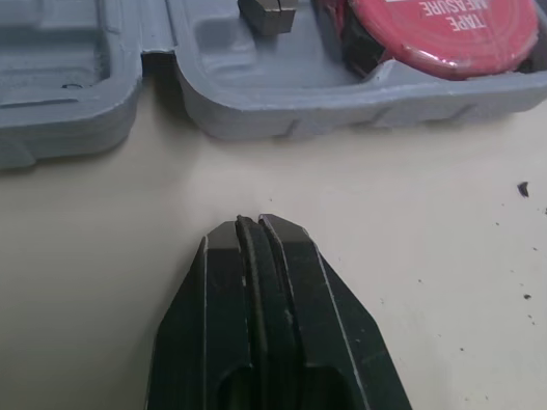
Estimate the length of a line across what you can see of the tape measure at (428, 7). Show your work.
Actual span ≈ 6.1 cm
Edge pixels: (326, 7), (535, 7)
Span in the image = 535 - 326 = 209 px
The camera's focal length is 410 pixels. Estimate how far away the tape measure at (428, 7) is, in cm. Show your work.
Depth = focal length · actual span / span in the image = 410 · 6.1 / 209 = 12.0 cm
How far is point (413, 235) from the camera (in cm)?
10.7
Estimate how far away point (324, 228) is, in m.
0.10
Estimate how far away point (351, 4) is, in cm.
11.5
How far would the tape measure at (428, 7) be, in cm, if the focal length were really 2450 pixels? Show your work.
Depth = focal length · actual span / span in the image = 2450 · 6.1 / 209 = 71.5 cm
